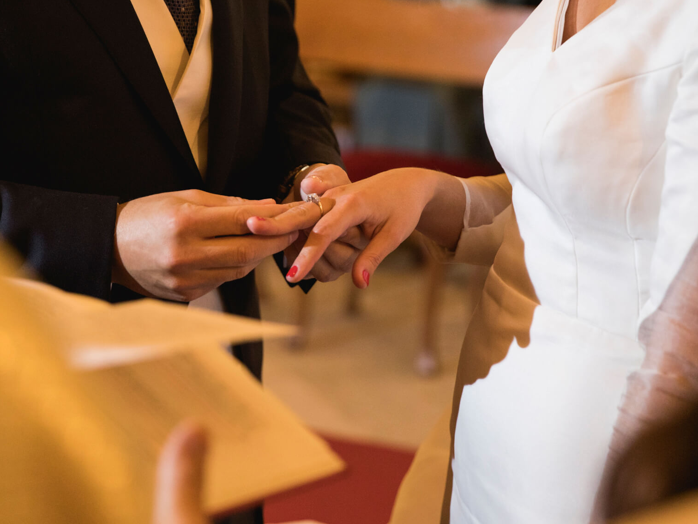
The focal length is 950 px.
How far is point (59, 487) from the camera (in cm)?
58.7
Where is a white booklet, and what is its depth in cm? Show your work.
Location: (187, 385)
Endpoints: (14, 279), (316, 479)
Apparent size = √((316 - 14)² + (479 - 279)²) = 362 px
Real size ≈ 25.0 cm
Depth = focal length · real size / apparent size = 950 · 25.0 / 362 = 65.6 cm
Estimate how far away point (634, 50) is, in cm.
95.5
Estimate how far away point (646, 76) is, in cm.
94.3
